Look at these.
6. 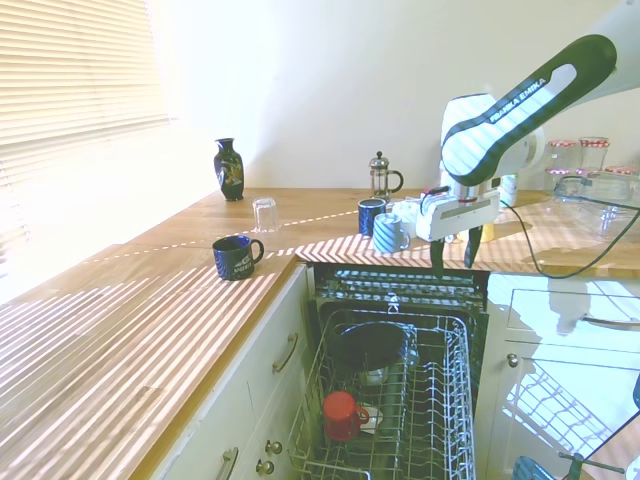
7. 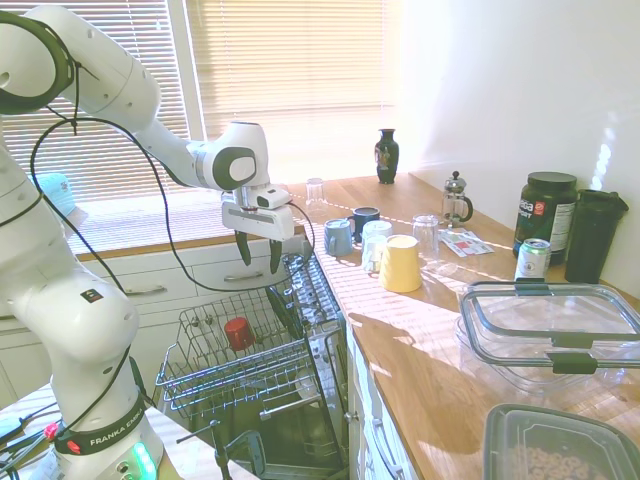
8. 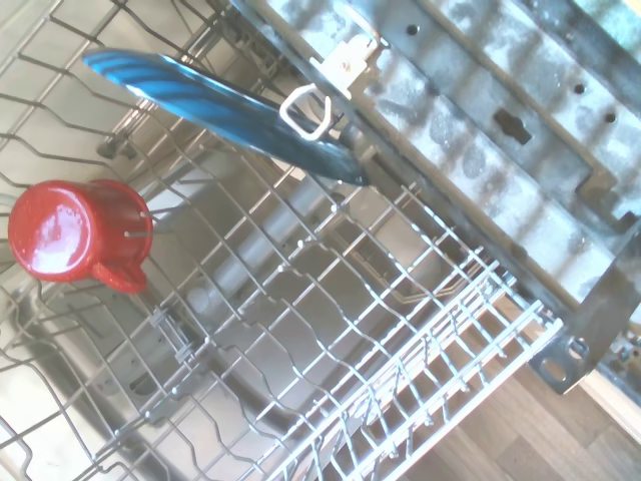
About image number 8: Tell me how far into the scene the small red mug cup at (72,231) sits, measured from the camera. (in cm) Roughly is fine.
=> 47 centimetres.
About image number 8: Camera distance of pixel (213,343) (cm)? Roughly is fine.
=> 57 centimetres.
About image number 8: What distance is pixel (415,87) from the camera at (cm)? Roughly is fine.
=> 32 centimetres.
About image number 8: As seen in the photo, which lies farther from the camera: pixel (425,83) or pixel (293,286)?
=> Pixel (293,286).
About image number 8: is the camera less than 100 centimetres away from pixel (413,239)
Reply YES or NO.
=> YES.
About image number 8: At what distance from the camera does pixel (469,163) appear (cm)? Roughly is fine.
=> 32 centimetres.
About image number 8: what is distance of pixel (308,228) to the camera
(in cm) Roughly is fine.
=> 56 centimetres.
